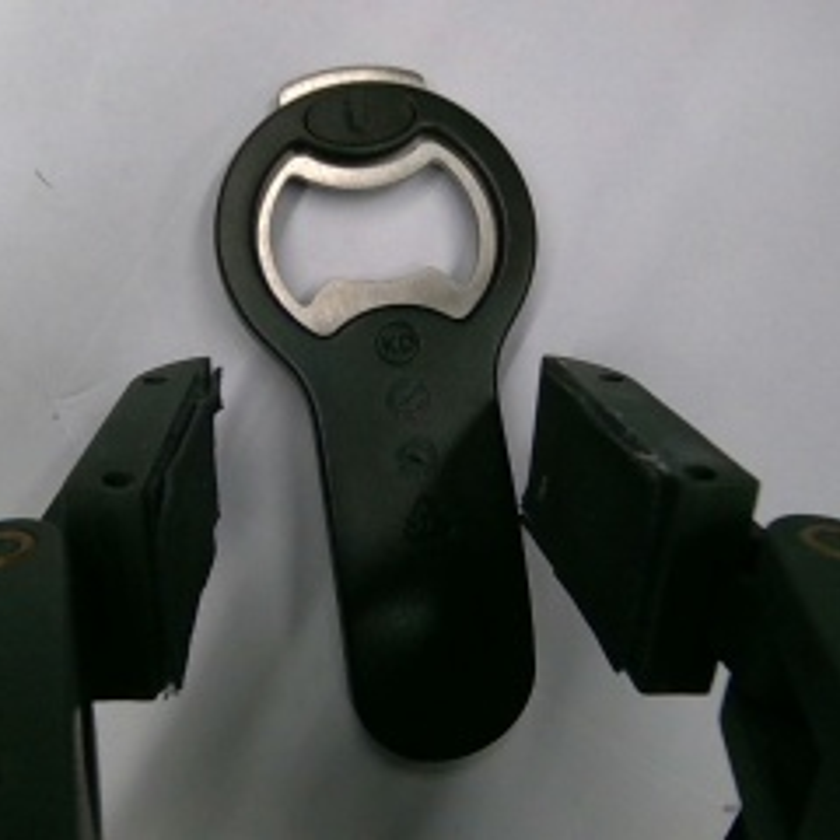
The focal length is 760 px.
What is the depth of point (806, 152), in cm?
12.4
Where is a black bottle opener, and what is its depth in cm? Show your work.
Location: (386, 344)
Endpoints: (376, 71), (376, 736)
Span in pixels = 736 - 71 = 665 px
Actual span ~ 9.6 cm
Depth = focal length * actual span / span in pixels = 760 * 9.6 / 665 = 11.0 cm
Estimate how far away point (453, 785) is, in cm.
11.4
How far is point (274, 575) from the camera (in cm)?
11.3
